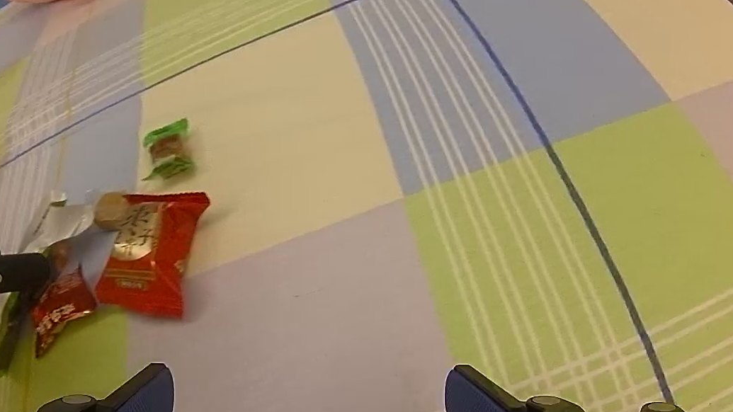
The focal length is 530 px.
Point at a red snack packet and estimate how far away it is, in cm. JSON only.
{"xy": [147, 262], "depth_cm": 23.3}
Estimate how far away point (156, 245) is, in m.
0.237
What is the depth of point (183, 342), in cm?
23.7
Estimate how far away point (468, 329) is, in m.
0.195
